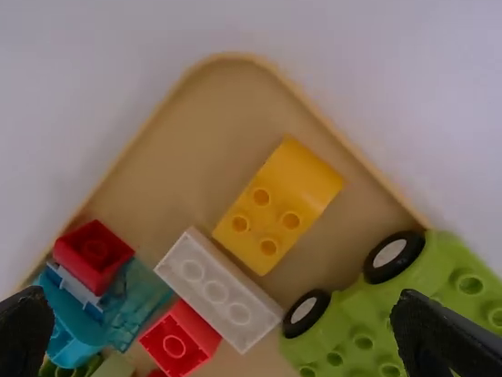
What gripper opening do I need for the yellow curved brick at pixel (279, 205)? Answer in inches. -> My estimate is 1.2 inches.
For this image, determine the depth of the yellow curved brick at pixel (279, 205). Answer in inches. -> The depth is 5.9 inches.
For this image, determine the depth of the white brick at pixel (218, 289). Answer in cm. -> That's 17.9 centimetres.
